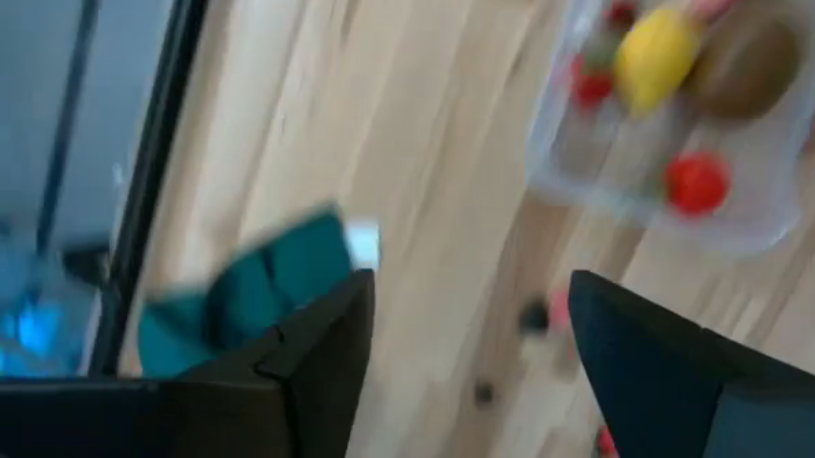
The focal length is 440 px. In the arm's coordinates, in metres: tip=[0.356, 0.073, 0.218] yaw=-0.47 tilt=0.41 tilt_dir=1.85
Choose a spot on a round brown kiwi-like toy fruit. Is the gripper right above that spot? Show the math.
Round brown kiwi-like toy fruit: pixel (748, 62)
Going straight down, the gripper lands at: (544, 225)
Error right in the picture ≈ 0.117 m
Error up in the picture ≈ 0.098 m
Picture right, in the arm's axes = (cos(yaw), sin(yaw)) = (cos(-0.47), sin(-0.47)) = (0.892, -0.453)
Picture up, in the arm's axes = (-sin(yaw), cos(yaw)) = (0.453, 0.892)
Move = error right × picture right + error up × picture up = 0.117 × (0.892, -0.453) + 0.098 × (0.453, 0.892) = (0.149, 0.034) m
New position = tip + move = (0.356, 0.073) + (0.149, 0.034) = (0.505, 0.107) m
Distance to move = √(0.149² + 0.034²) = 0.153 m
Lined up (within 0.02 m)? 0.153 ≥ 0.02, so no
